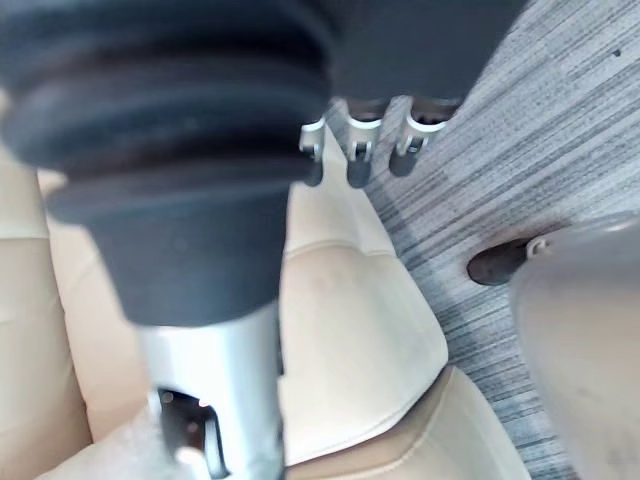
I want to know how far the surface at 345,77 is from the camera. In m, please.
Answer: 0.067 m
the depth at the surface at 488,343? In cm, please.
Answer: 53.9 cm
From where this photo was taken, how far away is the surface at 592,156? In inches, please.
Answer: 18.2 in
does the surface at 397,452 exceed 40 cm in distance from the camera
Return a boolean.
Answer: false
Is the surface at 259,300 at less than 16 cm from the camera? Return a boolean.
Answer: true
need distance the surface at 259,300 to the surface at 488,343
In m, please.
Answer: 0.579 m
